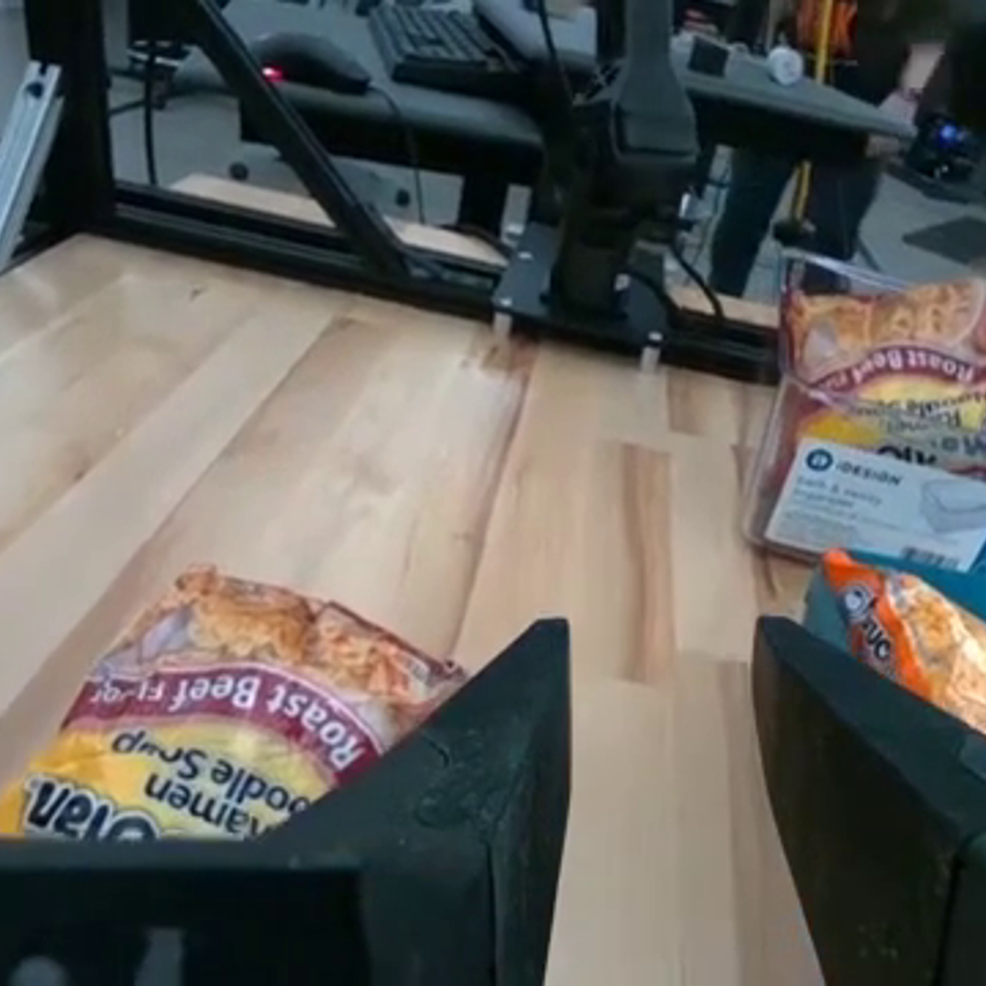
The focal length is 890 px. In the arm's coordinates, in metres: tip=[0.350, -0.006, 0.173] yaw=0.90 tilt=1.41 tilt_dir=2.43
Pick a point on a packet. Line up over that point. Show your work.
Packet: pixel (918, 639)
Where the gripper would land: below the picture
Gap right in the picture ≈ 0.123 m
Gap up in the picture ≈ 0.147 m
Picture right, in the arm's axes = (cos(yaw), sin(yaw)) = (cos(0.90), sin(0.90)) = (0.622, 0.783)
Picture up, in the arm's axes = (-sin(yaw), cos(yaw)) = (-0.783, 0.622)
Move = gap right × picture right + gap up × picture up = 0.123 × (0.622, 0.783) + 0.147 × (-0.783, 0.622) = (-0.039, 0.188) m
Goal = tip + move = (0.350, -0.006) + (-0.039, 0.188) = (0.311, 0.182) m
Distance to move = √((-0.039)² + 0.188²) = 0.192 m
Already lined up (within 0.02 m)? 0.192 ≥ 0.02, so no
